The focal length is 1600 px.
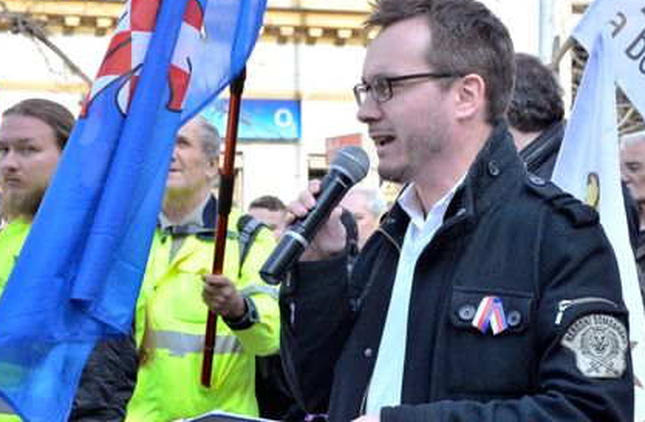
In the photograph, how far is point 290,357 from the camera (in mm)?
3862

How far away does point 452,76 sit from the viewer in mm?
3653

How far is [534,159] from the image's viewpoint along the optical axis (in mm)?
5080

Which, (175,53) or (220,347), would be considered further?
(220,347)

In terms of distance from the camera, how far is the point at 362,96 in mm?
3790

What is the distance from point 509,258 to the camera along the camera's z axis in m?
3.39

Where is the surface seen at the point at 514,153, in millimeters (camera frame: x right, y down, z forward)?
(437, -130, 3622)

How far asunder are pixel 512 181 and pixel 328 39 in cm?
1963

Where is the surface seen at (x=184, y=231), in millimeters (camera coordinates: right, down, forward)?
(-562, 82, 6543)

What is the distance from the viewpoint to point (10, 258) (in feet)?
17.8

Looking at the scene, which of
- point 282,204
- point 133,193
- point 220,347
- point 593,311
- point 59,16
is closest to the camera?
point 593,311

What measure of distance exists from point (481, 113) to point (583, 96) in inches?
52.7

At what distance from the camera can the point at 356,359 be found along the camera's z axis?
3612mm

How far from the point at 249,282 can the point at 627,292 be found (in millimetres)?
1962

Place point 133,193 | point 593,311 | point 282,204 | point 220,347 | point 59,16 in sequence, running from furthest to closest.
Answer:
point 59,16
point 282,204
point 220,347
point 133,193
point 593,311

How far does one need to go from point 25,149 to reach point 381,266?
213cm

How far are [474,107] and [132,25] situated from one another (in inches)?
54.6

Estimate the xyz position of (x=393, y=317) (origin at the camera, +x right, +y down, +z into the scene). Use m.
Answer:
(0.16, 0.24, 3.59)

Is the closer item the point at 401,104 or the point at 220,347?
the point at 401,104

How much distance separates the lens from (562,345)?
3.24m

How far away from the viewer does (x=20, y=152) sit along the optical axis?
548 cm

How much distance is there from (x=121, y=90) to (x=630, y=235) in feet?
5.70

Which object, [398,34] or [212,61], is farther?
[212,61]
